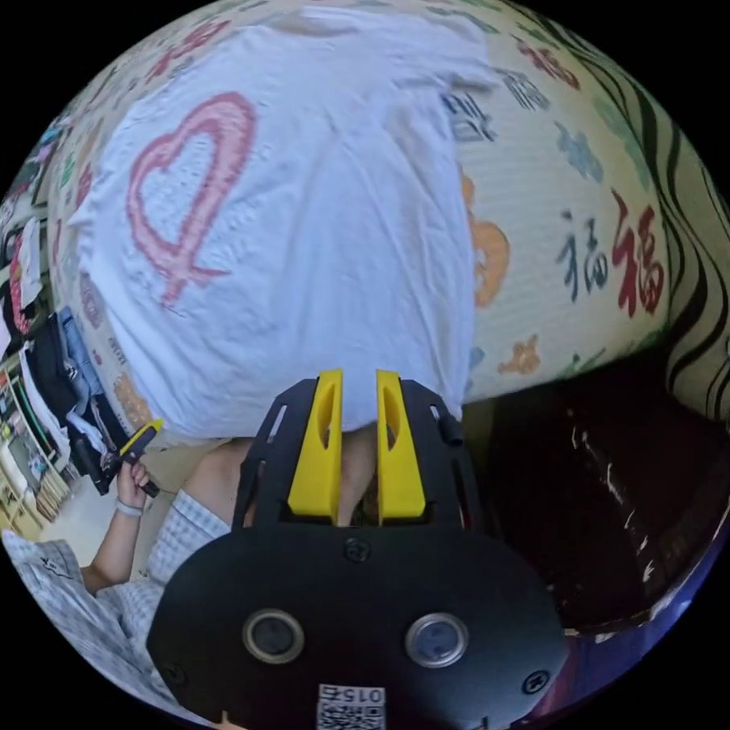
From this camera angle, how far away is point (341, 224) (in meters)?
0.208

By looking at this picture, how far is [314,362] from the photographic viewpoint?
0.280 meters

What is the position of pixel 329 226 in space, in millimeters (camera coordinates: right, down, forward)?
(-36, -144, 209)

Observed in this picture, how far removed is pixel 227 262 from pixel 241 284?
35 mm

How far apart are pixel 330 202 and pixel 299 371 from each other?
0.203 metres

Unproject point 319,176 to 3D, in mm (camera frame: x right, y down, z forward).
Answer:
(-44, -192, 182)

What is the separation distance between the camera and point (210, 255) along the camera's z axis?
0.228 m

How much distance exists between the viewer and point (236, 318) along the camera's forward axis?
26.6 centimetres

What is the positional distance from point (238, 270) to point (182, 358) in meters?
0.197

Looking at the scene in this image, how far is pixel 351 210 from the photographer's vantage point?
201 mm

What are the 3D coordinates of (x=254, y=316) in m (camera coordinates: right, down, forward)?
(-0.138, -0.063, 0.263)

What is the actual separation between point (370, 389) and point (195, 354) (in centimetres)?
28.0

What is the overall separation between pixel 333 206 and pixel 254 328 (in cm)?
17.3

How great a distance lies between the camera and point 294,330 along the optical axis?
26.4cm

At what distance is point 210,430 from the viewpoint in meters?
0.367

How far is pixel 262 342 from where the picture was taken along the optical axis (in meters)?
0.276

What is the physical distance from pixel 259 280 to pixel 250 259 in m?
0.028

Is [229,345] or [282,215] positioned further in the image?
[229,345]

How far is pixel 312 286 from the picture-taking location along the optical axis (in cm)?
24.1
